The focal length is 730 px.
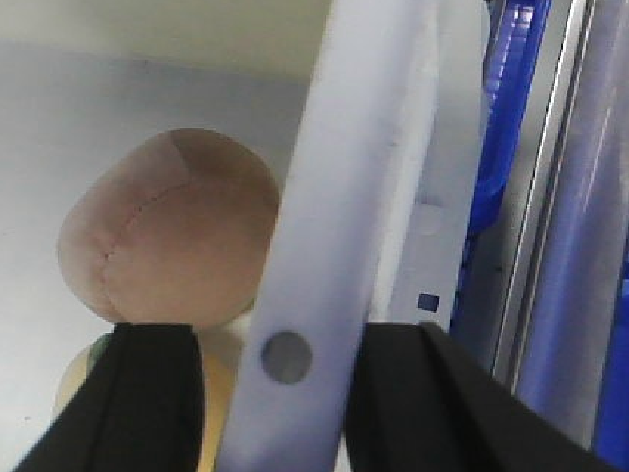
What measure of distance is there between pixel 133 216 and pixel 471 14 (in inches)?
5.74

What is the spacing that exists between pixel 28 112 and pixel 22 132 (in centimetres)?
1.1

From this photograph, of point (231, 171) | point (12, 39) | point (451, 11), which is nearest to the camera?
point (451, 11)

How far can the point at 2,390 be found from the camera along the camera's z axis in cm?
34.6

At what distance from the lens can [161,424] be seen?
0.286ft

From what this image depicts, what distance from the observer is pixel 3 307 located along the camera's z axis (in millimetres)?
355

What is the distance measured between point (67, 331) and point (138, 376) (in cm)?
27.1

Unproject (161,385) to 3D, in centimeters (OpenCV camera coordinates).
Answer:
(-2.0, 1.9, 9.4)

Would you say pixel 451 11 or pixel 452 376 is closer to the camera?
pixel 452 376

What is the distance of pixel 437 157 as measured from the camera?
0.27 meters

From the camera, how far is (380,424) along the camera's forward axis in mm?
90

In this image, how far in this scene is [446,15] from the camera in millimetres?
152

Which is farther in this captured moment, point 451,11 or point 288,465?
point 451,11

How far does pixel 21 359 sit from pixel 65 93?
0.14 metres

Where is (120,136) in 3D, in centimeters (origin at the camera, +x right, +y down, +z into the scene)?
(-10.1, -5.2, 37.0)

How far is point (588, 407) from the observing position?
1.053 ft

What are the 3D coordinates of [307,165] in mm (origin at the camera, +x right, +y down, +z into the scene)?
(-1, -10, 104)

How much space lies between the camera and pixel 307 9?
0.29 metres

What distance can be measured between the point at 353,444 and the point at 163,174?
0.601 feet

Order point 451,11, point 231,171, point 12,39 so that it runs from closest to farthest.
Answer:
1. point 451,11
2. point 231,171
3. point 12,39

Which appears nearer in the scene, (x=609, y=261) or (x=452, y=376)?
(x=452, y=376)

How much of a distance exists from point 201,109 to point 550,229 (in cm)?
17.9

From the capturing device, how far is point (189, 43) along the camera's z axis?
339mm
